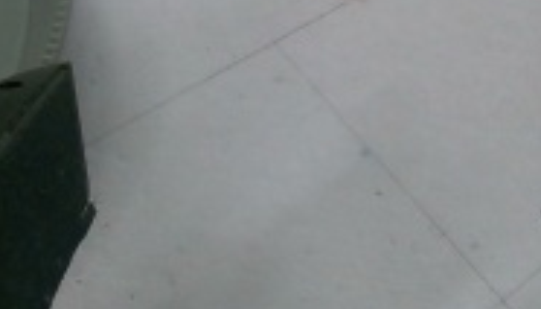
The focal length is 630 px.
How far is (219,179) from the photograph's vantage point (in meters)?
0.161

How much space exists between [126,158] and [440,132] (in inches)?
3.30

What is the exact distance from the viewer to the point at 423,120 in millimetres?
173

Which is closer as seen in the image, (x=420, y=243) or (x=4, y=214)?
(x=4, y=214)

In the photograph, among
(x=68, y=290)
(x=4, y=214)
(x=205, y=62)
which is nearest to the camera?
(x=4, y=214)

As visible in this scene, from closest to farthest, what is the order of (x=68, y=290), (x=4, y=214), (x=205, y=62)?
(x=4, y=214), (x=68, y=290), (x=205, y=62)

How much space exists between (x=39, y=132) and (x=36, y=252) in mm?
16

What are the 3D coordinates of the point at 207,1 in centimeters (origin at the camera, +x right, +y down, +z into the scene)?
(-1.8, -4.5, 18.9)

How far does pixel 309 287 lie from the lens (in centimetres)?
14.9

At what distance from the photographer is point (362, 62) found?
0.181 meters

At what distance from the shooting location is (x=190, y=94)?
0.173 m

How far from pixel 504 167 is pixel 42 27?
0.425ft

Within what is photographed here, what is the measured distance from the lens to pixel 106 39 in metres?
0.180

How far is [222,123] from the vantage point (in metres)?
0.169

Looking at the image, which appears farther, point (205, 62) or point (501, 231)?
point (205, 62)

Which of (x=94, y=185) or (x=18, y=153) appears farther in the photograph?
(x=94, y=185)

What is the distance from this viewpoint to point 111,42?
0.180 m

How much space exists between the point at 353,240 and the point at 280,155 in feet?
0.095

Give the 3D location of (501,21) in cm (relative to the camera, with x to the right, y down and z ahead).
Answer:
(7.1, -4.0, 19.1)

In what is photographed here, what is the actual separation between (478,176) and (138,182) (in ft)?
0.289

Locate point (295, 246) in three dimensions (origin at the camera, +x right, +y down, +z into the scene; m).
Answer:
(0.006, 0.022, 0.153)

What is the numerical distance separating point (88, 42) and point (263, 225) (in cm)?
7.3

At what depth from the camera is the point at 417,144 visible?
0.554 feet
